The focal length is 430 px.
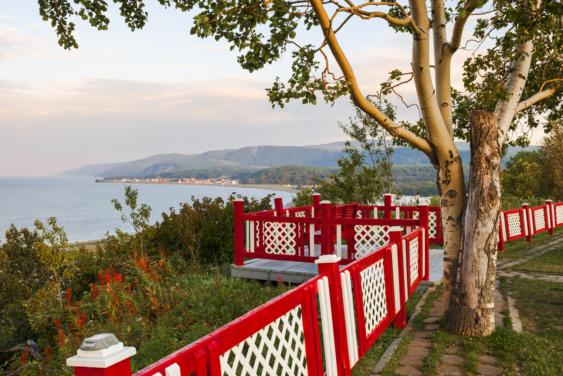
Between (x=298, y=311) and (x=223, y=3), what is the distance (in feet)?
11.2

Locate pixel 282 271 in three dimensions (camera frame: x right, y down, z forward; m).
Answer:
(0.02, 1.70, 8.58)

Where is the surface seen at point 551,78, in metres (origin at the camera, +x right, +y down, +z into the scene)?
(5.08, -2.05, 8.26)

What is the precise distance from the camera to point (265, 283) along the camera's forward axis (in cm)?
889

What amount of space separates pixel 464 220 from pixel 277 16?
3.28 meters

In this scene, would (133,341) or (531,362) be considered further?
(133,341)

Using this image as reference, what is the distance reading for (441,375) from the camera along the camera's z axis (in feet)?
13.2

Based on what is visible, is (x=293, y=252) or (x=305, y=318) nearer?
(x=305, y=318)

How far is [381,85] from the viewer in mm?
6048

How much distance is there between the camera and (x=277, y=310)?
8.92 feet

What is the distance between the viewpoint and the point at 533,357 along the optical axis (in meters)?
4.30

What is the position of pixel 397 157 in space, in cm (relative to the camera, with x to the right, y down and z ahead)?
(536, -139, 1995)

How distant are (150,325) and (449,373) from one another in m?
3.94

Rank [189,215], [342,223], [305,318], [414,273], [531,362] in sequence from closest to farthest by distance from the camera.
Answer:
[305,318] → [531,362] → [414,273] → [342,223] → [189,215]

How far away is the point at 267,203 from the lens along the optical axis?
13.0 m

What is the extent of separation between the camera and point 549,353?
4434 millimetres

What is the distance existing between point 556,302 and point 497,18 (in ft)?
14.2

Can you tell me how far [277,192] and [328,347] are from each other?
32.5 feet

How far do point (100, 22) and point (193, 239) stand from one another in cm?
589

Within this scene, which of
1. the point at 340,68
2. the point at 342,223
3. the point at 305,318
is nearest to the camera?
the point at 305,318

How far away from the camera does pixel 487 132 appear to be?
4947mm

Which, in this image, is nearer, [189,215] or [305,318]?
[305,318]

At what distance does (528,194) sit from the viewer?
2609cm
